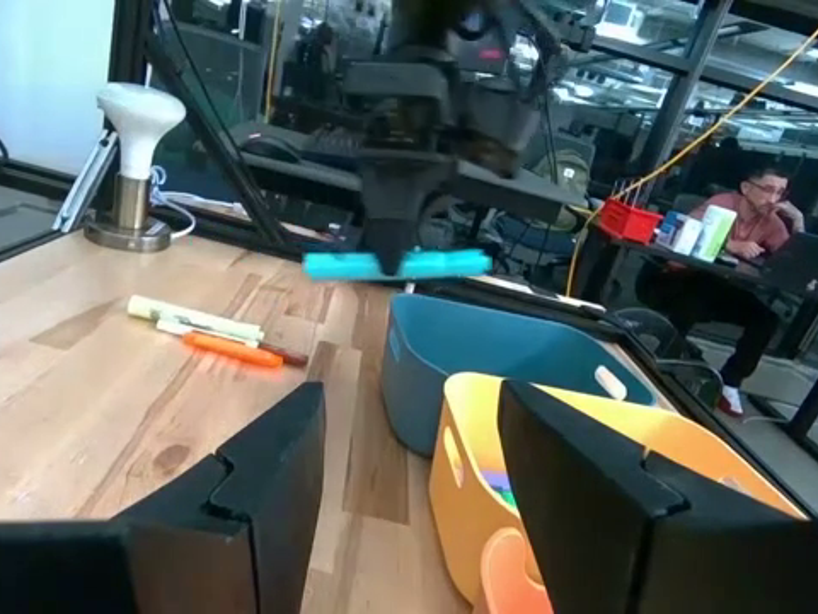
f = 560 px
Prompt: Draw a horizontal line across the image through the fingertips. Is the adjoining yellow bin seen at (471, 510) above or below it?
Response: Below.

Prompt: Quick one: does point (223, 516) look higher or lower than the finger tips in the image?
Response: Lower.

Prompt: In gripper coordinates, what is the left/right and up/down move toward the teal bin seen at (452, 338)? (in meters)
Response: right: 0.074; down: 0.149

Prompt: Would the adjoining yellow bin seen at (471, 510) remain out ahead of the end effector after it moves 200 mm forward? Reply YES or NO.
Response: NO.

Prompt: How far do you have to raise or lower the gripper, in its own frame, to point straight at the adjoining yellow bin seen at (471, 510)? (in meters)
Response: down: 0.141

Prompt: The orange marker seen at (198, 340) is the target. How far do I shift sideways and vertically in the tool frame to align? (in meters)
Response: left: 0.150; down: 0.137

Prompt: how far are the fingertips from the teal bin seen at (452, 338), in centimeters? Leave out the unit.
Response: 40.9

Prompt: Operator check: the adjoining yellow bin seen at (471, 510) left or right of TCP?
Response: right

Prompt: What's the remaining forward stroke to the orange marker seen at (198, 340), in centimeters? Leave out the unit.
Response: 34.2

